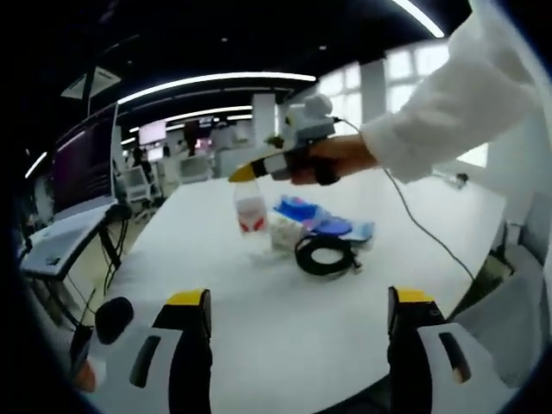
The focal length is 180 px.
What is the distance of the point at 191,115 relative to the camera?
14.808 ft

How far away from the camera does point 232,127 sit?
2463mm

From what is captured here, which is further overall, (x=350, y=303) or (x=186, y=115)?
(x=186, y=115)

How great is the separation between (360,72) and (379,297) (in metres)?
3.976

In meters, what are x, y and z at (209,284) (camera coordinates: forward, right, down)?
(0.276, -0.149, 0.125)

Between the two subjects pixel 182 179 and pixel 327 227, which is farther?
pixel 182 179

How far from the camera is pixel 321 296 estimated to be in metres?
0.259

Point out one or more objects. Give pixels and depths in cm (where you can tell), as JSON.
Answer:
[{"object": "clear water bottle", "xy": [252, 226]}, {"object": "white table", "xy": [285, 328], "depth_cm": 20.6}, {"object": "black coiled cable", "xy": [326, 256]}, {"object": "black mouse", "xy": [112, 317]}]

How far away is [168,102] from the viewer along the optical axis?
3638mm

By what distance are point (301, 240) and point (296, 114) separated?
24.1 cm

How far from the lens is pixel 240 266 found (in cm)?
32.5

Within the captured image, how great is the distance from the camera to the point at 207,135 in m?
2.938

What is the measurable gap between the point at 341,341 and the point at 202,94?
585.8 cm

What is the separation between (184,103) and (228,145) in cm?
365.1

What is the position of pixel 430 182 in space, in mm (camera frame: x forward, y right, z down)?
(961, 905, -200)

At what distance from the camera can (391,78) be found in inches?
84.68

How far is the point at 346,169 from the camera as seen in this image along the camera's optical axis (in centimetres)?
26.7

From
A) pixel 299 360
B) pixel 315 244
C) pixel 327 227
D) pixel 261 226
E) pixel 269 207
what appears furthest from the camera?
pixel 269 207
